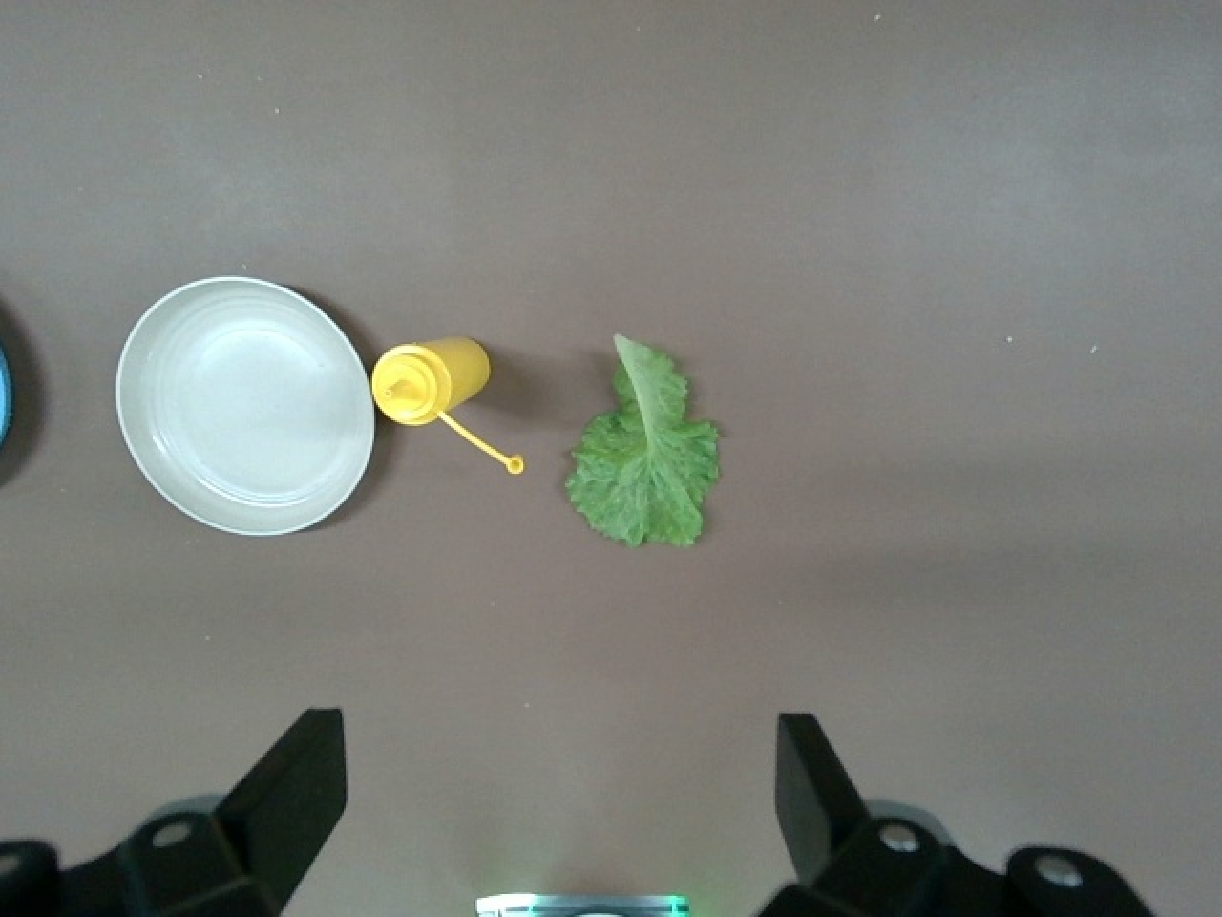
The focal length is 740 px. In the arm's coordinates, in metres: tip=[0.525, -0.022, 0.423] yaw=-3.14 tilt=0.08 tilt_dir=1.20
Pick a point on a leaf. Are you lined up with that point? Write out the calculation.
Leaf: at (646, 453)
Going straight down, the gripper lands at: (612, 436)
Gap right in the image ≈ 0.026 m
Gap up in the image ≈ -0.012 m
Image right, in the arm's axes = (cos(yaw), sin(yaw)) = (cos(-3.14), sin(-3.14)) = (-1.000, -0.002)
Image up, in the arm's axes = (-sin(yaw), cos(yaw)) = (0.002, -1.000)
Move = gap right · image right + gap up · image up = 0.026 · (-1.000, -0.002) + (-0.012) · (0.002, -1.000) = (-0.026, 0.012) m
New position = tip + move = (0.525, -0.022) + (-0.026, 0.012) = (0.499, -0.010) m
Distance to move = √((-0.026)² + 0.012²) = 0.029 m
Lined up (within 0.02 m)? 0.029 ≥ 0.02, so no
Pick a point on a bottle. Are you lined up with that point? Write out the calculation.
Bottle: at (430, 377)
Going straight down, the gripper lands at: (612, 436)
Gap right in the image ≈ -0.100 m
Gap up in the image ≈ 0.057 m
Image right, in the arm's axes = (cos(yaw), sin(yaw)) = (cos(-3.14), sin(-3.14)) = (-1.000, -0.002)
Image up, in the arm's axes = (-sin(yaw), cos(yaw)) = (0.002, -1.000)
Move = gap right · image right + gap up · image up = -0.100 · (-1.000, -0.002) + 0.057 · (0.002, -1.000) = (0.100, -0.057) m
New position = tip + move = (0.525, -0.022) + (0.100, -0.057) = (0.625, -0.079) m
Distance to move = √(0.100² + (-0.057)²) = 0.115 m
Lined up (within 0.02 m)? 0.115 ≥ 0.02, so no
